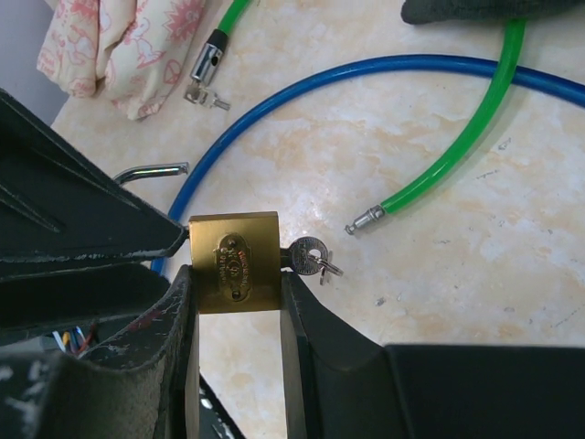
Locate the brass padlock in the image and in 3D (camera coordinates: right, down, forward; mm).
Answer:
(236, 262), at (-19, 15, 134)

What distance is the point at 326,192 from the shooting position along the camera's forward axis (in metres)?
0.35

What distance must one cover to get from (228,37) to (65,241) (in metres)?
0.37

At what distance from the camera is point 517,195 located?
285 mm

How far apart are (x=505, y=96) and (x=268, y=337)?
265 mm

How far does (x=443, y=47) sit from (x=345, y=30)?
0.09m

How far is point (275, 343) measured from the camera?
1.111 ft

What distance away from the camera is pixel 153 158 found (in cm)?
44.6

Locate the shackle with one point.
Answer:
[152, 171]

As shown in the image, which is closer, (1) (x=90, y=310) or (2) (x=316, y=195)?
(1) (x=90, y=310)

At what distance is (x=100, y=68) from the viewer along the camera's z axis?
1.580 feet

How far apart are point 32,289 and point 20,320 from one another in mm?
12

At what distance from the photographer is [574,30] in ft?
0.95

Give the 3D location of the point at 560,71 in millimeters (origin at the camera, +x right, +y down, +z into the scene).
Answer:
(186, -103, 289)

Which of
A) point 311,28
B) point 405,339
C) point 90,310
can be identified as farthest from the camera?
point 311,28

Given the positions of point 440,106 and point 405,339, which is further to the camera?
point 440,106

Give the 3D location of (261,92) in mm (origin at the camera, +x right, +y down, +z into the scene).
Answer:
(-32, -128, 398)

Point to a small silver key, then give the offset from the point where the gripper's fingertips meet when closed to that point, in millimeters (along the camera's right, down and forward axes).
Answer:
(310,256), offset (22, -8, -1)

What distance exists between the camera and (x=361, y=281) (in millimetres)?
319

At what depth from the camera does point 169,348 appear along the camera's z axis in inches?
2.98
